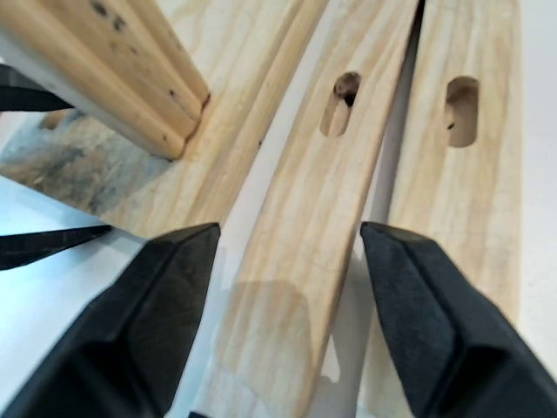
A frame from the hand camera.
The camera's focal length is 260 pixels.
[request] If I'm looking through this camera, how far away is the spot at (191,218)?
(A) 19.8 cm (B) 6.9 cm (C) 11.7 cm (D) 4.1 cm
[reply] C
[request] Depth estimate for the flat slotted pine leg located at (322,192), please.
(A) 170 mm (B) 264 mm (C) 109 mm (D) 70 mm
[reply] C
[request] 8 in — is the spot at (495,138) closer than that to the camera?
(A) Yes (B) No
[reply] A
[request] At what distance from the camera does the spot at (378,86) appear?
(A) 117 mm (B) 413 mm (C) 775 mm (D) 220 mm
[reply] A
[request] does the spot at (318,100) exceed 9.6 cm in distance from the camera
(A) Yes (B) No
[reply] A
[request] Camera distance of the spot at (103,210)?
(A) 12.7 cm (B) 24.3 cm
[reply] A
